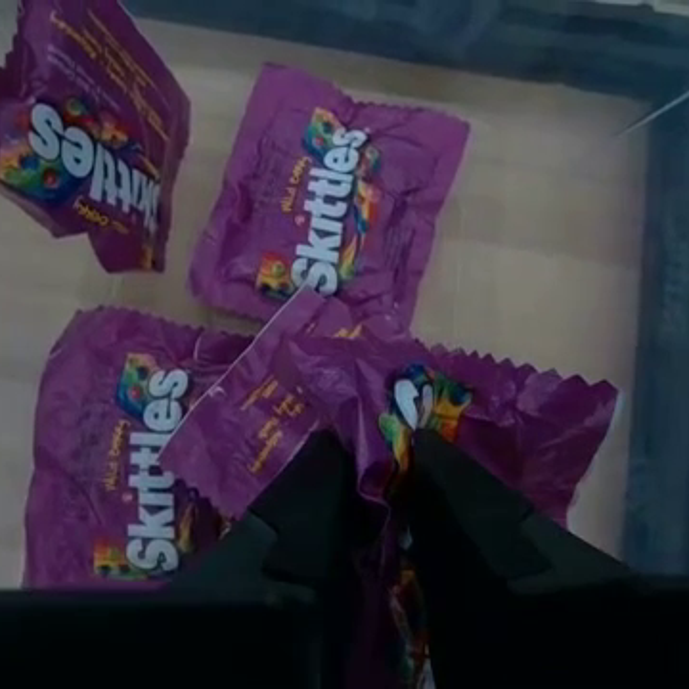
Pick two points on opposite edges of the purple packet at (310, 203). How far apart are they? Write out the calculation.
Physical size ≈ 6.9 cm
Edges: (225, 176), (431, 242)
Size in the image = √((431 - 225)² + (242 - 176)²) = 216 px
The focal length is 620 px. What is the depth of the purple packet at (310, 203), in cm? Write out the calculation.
Distance from the camera = focal length · physical size / size in the image = 620 · 6.9 / 216 = 19.8 cm
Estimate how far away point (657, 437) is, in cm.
19.6
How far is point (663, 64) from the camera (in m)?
0.209
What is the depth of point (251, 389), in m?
0.167
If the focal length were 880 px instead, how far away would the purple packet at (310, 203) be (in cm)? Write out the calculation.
Distance from the camera = focal length · physical size / size in the image = 880 · 6.9 / 216 = 28.1 cm
